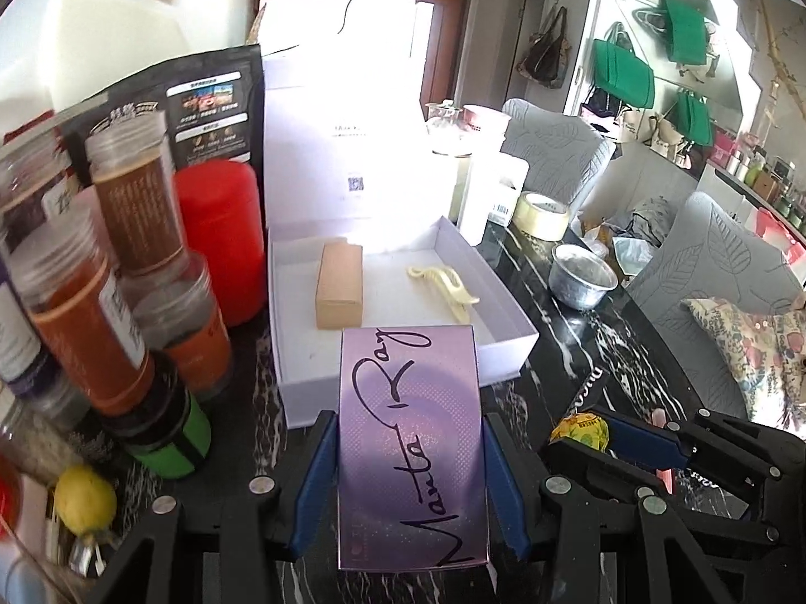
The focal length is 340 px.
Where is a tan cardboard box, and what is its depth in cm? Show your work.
Location: (340, 287)
Endpoints: (317, 284), (363, 284)
Apparent span = 363 − 317 = 46 px
Real span ≈ 4.5 cm
Distance from the camera = focal length × real span / apparent span = 340 × 4.5 / 46 = 33.3 cm
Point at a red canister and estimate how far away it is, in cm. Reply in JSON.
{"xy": [218, 243], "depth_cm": 25.3}
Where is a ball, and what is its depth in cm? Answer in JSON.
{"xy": [581, 432], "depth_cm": 13.0}
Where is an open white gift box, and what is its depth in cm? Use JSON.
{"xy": [295, 388], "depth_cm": 22.9}
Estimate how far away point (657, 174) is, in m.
1.628
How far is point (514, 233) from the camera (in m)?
0.546
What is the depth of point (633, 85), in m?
1.194
